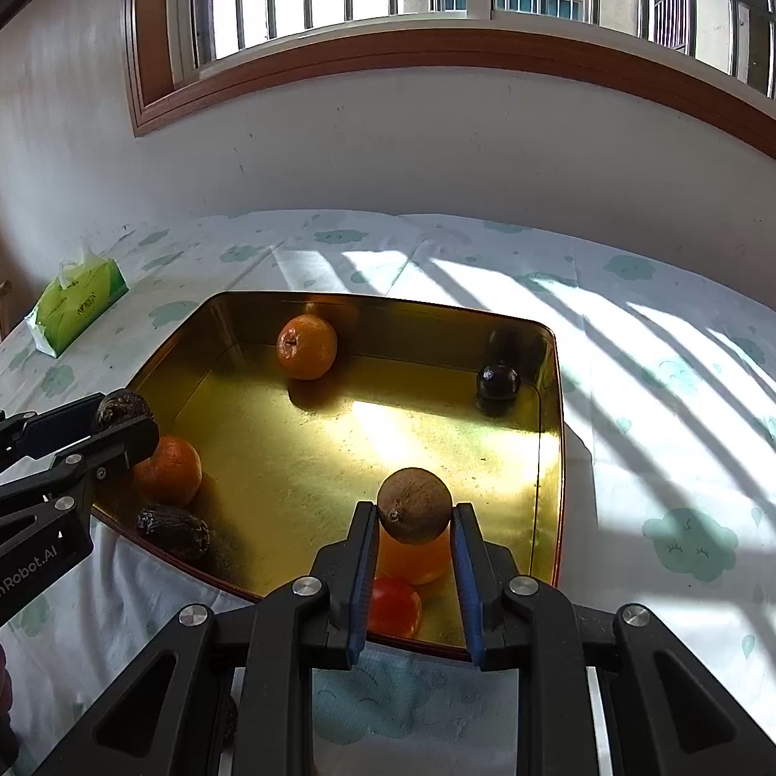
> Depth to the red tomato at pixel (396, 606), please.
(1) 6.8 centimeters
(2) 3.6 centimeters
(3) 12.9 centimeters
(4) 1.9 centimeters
(3) 12.9 centimeters
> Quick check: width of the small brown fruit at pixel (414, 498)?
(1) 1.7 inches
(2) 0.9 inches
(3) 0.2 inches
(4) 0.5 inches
(2) 0.9 inches
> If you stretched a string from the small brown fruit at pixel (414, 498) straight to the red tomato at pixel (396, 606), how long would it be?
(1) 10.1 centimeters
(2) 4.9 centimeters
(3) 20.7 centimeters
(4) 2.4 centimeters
(2) 4.9 centimeters
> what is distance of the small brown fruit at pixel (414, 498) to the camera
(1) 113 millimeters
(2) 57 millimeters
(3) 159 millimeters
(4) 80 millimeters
(1) 113 millimeters
